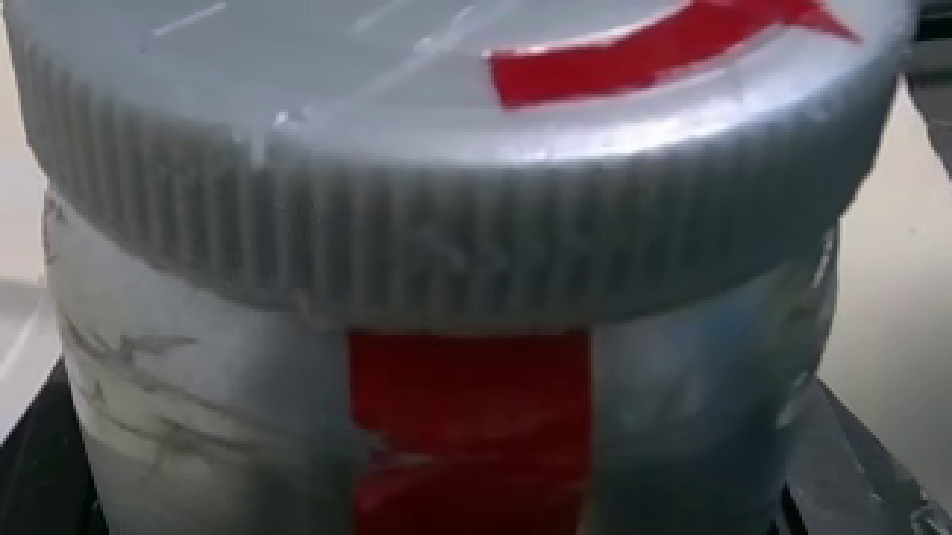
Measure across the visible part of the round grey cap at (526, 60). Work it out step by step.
True span ≈ 4.7 cm
Opposite edges: (16, 60), (897, 60)
Apparent span = 897 - 16 = 881 px
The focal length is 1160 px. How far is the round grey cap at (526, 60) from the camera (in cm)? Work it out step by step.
Depth = focal length · true span / apparent span = 1160 · 4.7 / 881 = 6.2 cm
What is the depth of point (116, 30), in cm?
6.2
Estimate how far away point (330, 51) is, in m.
0.060
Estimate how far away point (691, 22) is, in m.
0.061
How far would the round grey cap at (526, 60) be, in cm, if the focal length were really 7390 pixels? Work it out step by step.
Depth = focal length · true span / apparent span = 7390 · 4.7 / 881 = 39.4 cm
